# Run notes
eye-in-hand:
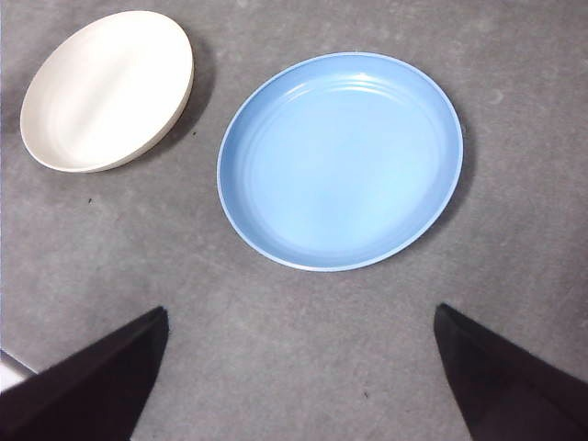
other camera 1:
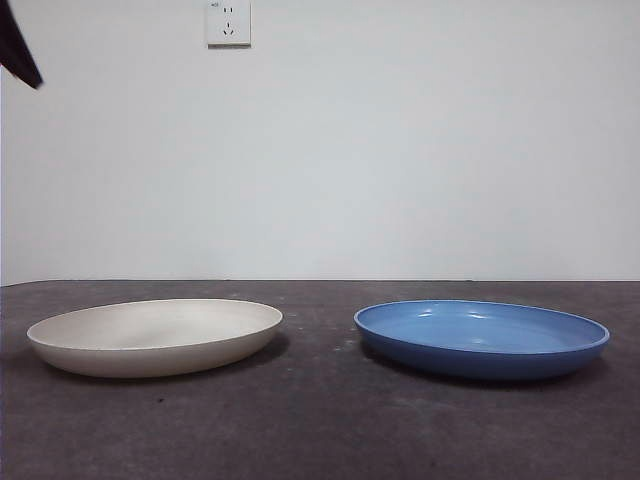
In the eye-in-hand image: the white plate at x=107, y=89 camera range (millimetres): 451
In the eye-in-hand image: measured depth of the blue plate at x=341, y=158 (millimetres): 355
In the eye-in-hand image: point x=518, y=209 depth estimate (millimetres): 310
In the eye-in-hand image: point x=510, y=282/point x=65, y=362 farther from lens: point x=510, y=282
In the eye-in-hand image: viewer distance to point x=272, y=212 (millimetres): 349
